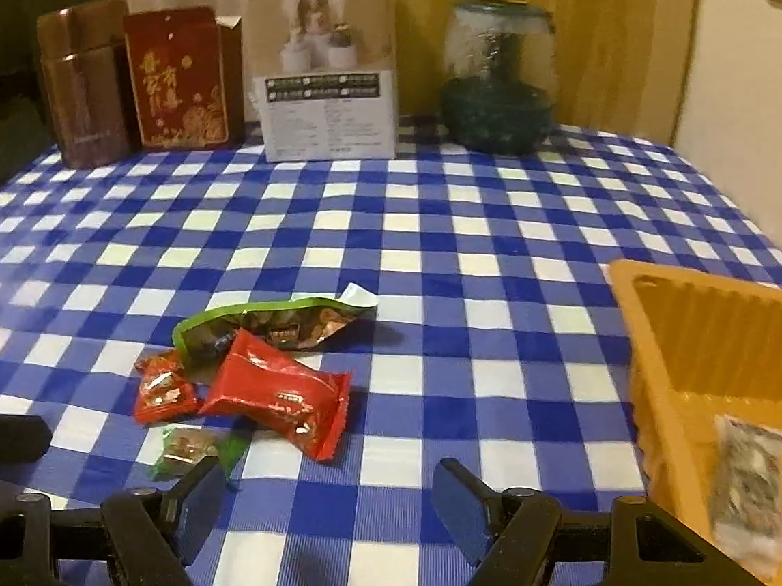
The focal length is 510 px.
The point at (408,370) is 0cm above the tabletop.
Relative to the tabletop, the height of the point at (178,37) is 13cm.
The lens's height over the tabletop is 19cm.
